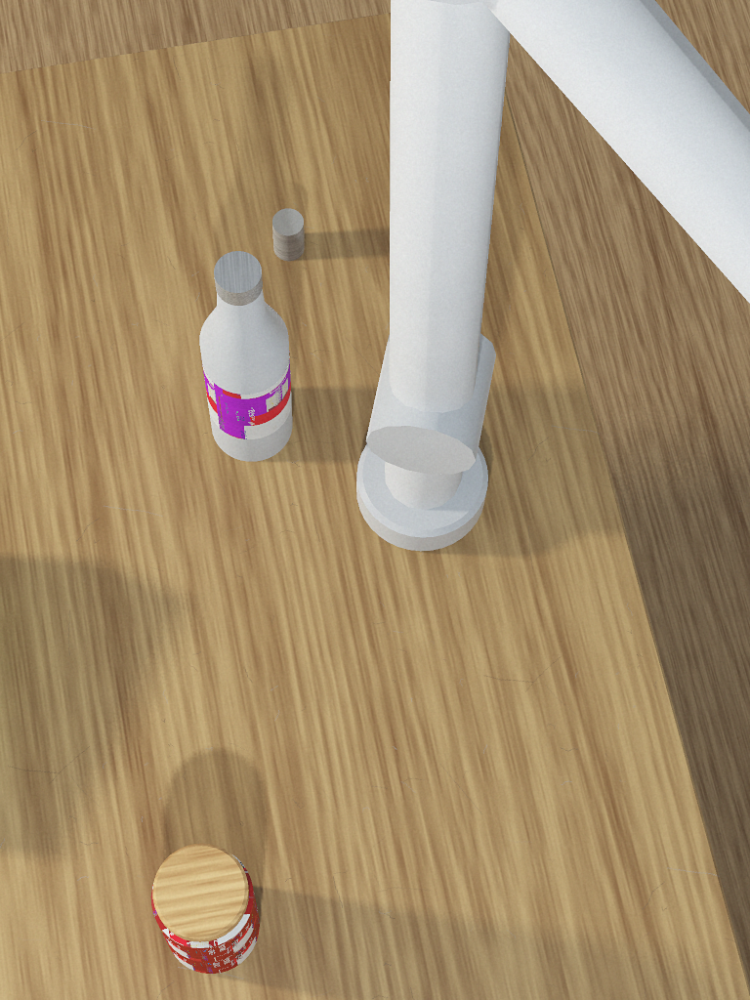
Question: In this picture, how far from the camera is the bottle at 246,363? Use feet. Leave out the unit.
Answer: 4.1

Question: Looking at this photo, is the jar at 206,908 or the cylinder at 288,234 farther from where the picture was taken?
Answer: cylinder

